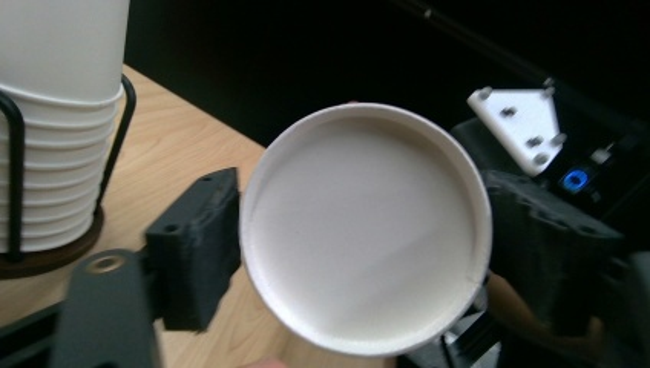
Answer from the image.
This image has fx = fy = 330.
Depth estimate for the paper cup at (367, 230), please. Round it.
The camera is 0.09 m from the paper cup at (367, 230).
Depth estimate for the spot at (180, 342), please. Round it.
The camera is 0.23 m from the spot at (180, 342).
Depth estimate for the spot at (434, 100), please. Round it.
The camera is 1.15 m from the spot at (434, 100).
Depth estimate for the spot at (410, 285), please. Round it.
The camera is 0.09 m from the spot at (410, 285).
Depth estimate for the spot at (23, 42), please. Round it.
The camera is 0.16 m from the spot at (23, 42).
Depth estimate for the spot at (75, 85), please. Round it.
The camera is 0.18 m from the spot at (75, 85).
